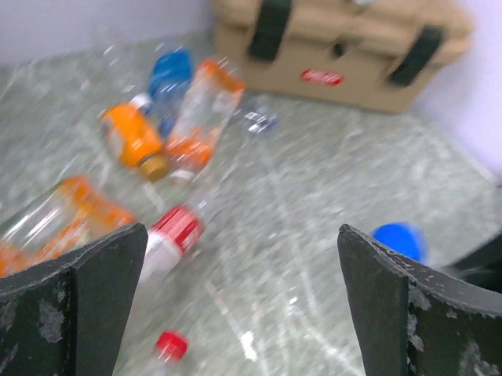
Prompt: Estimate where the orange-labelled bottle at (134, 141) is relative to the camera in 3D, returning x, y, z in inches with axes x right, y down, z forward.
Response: -6.5, -2.7, 18.4

